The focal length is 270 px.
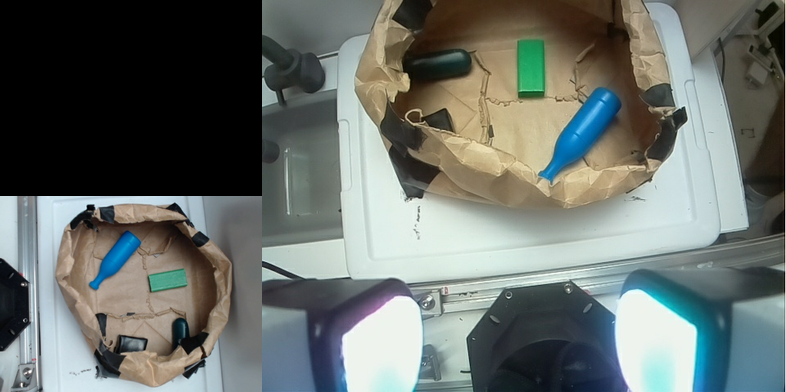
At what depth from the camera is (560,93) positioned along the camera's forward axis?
0.30m

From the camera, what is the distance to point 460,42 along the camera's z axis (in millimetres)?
306

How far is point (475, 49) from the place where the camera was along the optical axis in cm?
30.7

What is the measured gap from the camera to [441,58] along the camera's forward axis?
29.1 cm
